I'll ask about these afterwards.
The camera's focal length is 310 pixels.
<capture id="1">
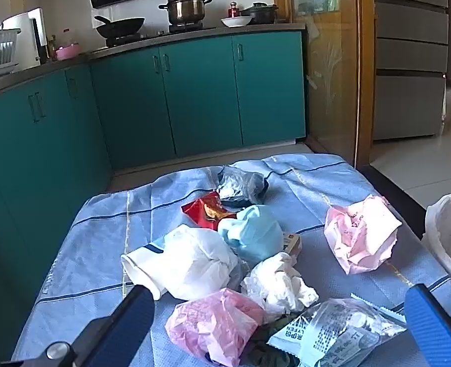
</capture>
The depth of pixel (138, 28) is 1.8 meters.
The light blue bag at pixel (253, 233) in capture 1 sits 0.3 meters from the camera.
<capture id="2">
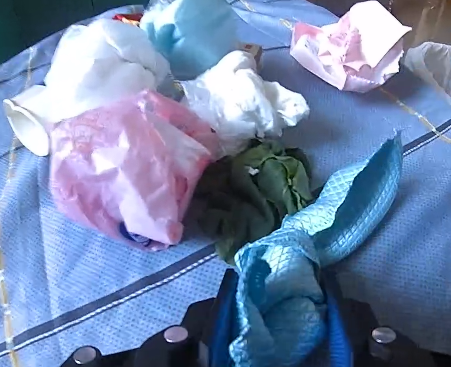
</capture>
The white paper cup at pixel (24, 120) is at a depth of 0.2 meters.
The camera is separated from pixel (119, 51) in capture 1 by 1.6 meters.
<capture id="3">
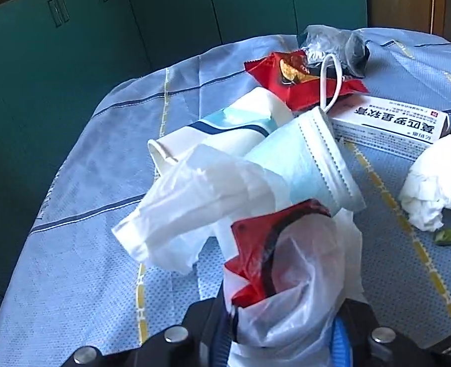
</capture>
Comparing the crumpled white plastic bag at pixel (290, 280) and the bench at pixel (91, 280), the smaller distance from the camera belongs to the crumpled white plastic bag.
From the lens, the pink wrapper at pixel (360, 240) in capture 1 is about 0.3 meters away.
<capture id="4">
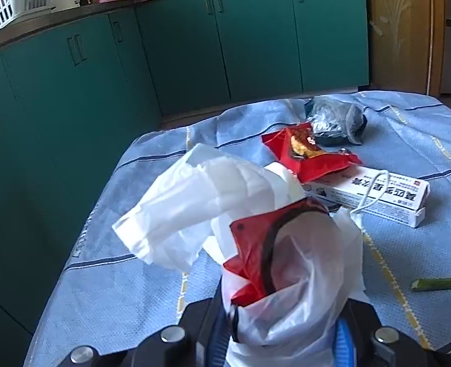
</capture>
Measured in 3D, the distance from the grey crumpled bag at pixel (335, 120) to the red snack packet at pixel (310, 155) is 0.1 meters.
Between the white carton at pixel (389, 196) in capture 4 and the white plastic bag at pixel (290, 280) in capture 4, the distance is 0.2 meters.
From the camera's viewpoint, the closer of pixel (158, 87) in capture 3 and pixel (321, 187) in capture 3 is pixel (321, 187) in capture 3.
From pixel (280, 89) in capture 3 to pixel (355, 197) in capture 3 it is 0.1 meters.
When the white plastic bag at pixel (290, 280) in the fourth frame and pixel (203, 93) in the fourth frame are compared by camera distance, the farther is pixel (203, 93) in the fourth frame.
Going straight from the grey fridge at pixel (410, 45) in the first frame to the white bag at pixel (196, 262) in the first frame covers 2.0 meters.
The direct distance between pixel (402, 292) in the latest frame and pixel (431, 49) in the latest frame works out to 1.3 meters.
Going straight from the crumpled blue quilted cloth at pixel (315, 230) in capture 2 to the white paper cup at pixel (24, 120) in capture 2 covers 0.2 meters.
